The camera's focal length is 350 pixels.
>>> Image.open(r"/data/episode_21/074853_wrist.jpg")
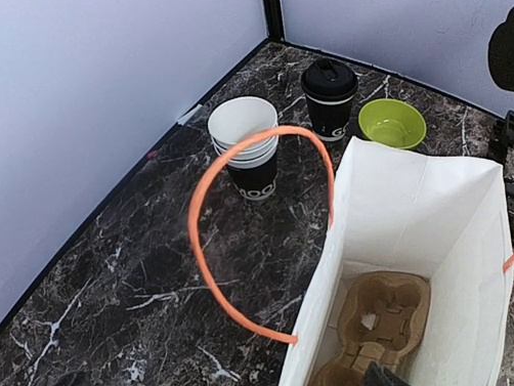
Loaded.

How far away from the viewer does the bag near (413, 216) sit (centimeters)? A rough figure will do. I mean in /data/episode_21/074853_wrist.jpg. approx. 28 centimeters
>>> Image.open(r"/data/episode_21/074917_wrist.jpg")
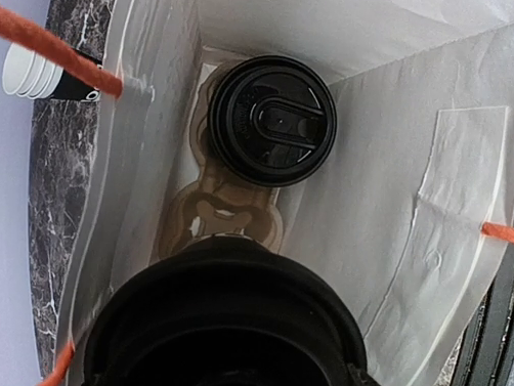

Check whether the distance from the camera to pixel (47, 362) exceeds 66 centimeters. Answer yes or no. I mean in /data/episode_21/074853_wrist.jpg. no
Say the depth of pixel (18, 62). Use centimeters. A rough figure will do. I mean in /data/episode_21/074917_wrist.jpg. approx. 36 centimeters
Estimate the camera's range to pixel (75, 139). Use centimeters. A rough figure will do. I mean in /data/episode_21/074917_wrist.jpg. approx. 50 centimeters
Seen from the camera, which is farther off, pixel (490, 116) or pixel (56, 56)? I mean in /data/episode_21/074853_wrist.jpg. pixel (490, 116)
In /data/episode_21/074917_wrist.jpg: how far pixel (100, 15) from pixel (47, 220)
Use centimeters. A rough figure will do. approx. 37 centimeters
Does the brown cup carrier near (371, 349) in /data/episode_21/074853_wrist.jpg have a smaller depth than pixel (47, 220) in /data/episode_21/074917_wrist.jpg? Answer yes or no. yes
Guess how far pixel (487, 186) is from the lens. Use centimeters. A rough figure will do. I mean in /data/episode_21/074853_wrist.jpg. approx. 22 centimeters
